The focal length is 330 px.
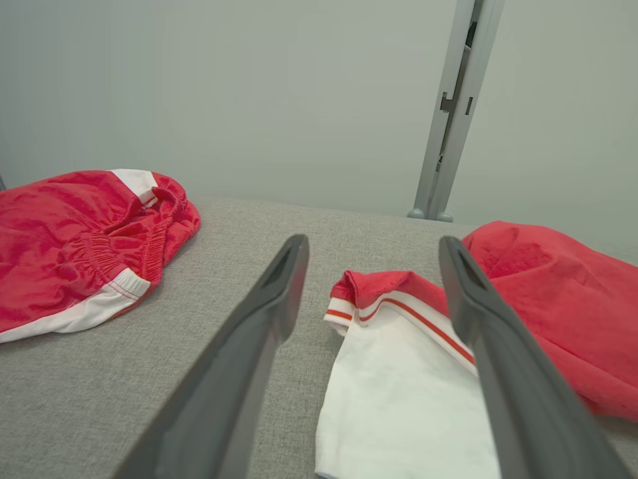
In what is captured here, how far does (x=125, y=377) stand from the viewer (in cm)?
21.9

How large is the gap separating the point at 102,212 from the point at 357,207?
0.510 metres

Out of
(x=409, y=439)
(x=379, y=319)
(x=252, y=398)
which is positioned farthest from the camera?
(x=379, y=319)

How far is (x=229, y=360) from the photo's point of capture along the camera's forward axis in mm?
68

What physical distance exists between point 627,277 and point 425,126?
49.1 centimetres

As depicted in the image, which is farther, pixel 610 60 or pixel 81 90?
pixel 81 90

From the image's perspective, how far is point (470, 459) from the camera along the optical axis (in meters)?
0.173

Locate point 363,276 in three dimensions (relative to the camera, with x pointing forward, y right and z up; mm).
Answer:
(216, 30, -25)

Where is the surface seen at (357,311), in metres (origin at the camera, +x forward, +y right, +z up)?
(0.219, 0.027, -0.049)

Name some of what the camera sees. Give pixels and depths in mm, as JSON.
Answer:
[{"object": "garment", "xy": [599, 319], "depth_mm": 197}, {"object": "grey post", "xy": [460, 113], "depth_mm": 627}]

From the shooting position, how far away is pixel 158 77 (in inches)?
25.87

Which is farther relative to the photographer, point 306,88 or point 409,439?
point 306,88

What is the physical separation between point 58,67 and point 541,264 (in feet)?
2.893

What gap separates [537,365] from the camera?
5.8cm

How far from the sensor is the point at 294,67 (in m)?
0.621

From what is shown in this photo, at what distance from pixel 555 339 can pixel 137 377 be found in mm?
267

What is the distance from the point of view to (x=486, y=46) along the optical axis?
558mm

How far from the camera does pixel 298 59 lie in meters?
0.613
